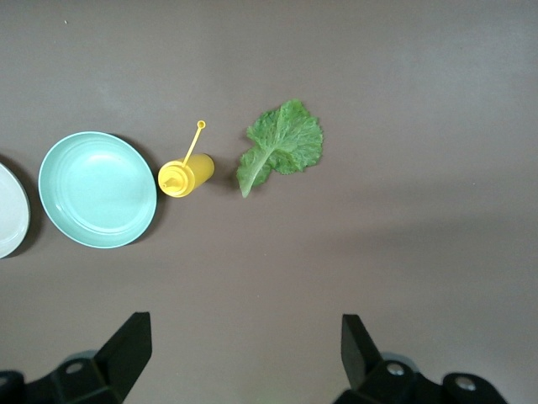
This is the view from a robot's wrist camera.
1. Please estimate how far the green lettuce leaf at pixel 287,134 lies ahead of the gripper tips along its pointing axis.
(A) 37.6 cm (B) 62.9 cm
A
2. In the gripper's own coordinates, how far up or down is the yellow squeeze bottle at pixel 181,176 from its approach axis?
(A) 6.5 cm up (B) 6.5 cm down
A
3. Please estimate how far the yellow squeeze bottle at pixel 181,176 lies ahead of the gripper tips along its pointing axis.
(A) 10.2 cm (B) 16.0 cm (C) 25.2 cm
C
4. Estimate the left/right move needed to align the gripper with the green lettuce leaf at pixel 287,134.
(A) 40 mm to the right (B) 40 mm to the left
A
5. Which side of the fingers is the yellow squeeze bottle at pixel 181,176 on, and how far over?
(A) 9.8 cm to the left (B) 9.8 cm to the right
A
